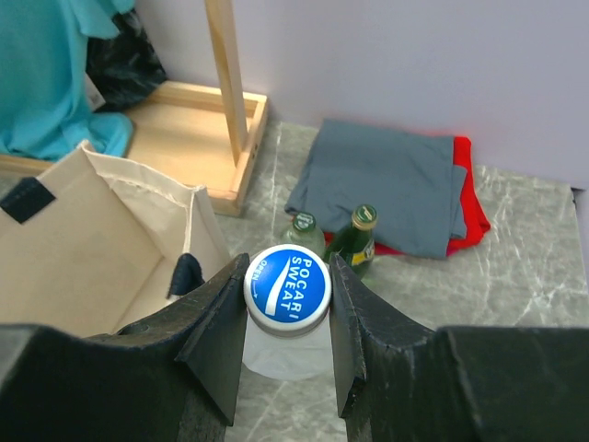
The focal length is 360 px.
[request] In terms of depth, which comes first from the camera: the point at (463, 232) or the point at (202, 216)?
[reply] point at (202, 216)
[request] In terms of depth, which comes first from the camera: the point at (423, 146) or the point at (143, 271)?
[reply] point at (143, 271)
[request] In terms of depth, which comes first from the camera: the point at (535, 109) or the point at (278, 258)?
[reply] point at (278, 258)
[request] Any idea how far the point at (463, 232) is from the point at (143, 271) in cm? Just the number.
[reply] 49.1
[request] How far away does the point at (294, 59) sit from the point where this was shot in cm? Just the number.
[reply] 60.4
